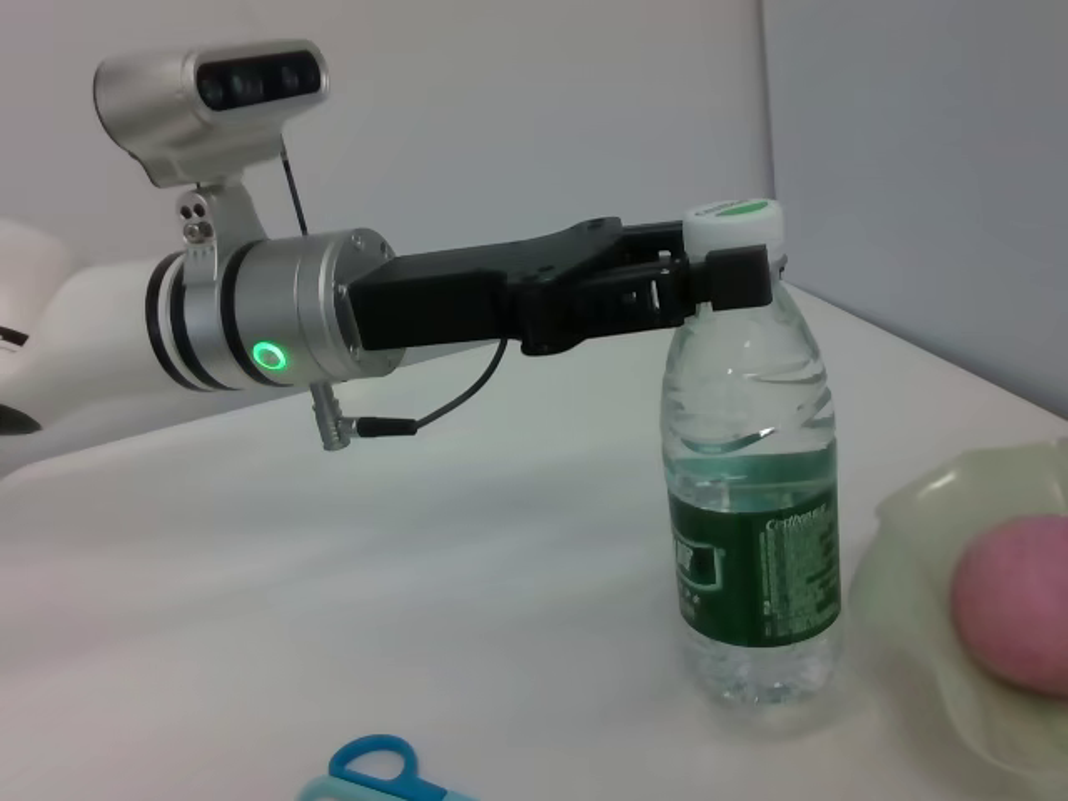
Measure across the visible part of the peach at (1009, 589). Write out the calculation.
Physical span ≈ 5.7 cm
Edge pixels: (1009, 523), (1009, 683)
Span in the image = 683 - 523 = 160 px
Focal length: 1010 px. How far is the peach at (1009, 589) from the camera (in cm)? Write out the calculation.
Depth = focal length * physical span / span in the image = 1010 * 5.7 / 160 = 36.0 cm
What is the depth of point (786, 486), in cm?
32.9
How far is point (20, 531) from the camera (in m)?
0.605
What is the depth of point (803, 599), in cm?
34.3
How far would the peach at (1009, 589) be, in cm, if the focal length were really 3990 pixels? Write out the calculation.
Depth = focal length * physical span / span in the image = 3990 * 5.7 / 160 = 142.1 cm
